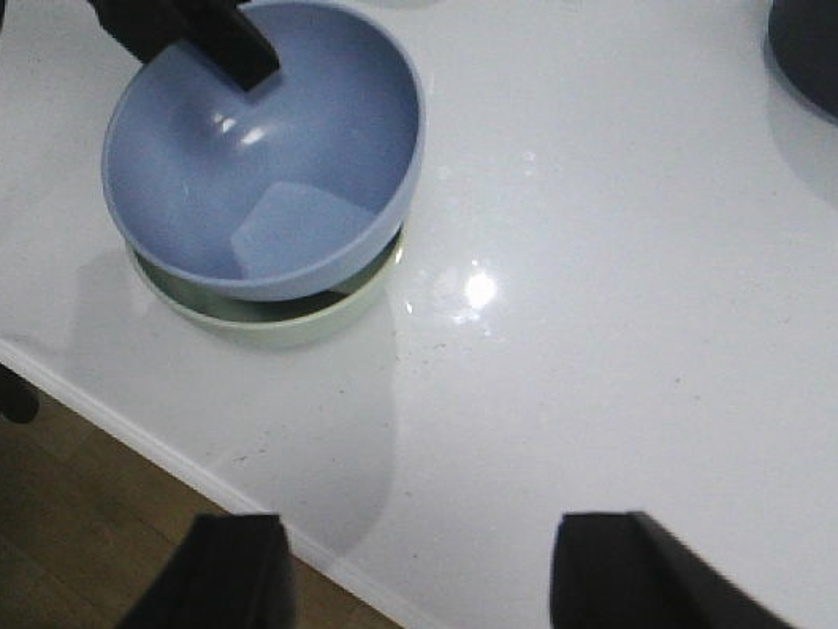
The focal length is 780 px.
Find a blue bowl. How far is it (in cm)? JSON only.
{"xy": [262, 194], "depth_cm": 42.2}
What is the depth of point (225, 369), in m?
0.397
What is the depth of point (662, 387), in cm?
39.1
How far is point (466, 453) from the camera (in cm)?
37.5
